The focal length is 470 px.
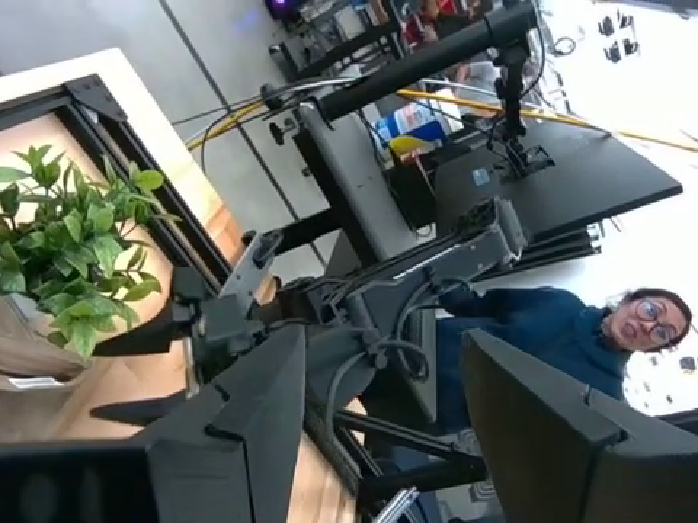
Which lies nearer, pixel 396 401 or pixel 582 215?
pixel 582 215

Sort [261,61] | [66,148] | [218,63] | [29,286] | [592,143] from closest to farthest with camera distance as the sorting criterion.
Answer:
[29,286]
[66,148]
[592,143]
[218,63]
[261,61]

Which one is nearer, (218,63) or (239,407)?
(239,407)

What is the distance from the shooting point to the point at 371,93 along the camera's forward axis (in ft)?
2.821

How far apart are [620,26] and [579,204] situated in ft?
10.658

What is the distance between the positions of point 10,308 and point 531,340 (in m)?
1.277

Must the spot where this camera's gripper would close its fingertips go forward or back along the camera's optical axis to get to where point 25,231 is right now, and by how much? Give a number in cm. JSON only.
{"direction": "forward", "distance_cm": 21.8}

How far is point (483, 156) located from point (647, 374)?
3138 millimetres

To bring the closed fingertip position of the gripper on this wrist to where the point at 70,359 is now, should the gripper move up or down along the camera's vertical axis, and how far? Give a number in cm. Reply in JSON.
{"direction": "down", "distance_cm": 5.7}

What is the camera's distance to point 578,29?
342.2 cm

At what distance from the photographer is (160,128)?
0.652 m

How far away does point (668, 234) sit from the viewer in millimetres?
3215

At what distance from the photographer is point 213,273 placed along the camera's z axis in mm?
645

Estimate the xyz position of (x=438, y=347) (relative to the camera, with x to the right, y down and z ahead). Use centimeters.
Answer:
(25.9, 25.1, 136.5)

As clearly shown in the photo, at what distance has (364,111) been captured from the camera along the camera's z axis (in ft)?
3.753

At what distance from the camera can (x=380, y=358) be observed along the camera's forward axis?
399 mm

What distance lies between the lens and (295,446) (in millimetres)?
94

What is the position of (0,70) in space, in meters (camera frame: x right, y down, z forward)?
(-1.056, -0.580, 1.415)

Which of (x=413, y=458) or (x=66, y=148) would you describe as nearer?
(x=66, y=148)

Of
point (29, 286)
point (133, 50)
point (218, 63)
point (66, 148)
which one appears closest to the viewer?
point (29, 286)

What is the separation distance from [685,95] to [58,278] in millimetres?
3823

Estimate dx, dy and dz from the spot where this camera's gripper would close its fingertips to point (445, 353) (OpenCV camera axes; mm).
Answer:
(265, 243, 1229)

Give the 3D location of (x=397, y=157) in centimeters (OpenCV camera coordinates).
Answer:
(11.8, -25.1, 114.3)

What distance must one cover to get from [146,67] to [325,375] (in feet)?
7.010

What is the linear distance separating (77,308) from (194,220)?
33.4cm

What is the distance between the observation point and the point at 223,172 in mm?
2368

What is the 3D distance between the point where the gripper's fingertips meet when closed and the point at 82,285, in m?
0.292
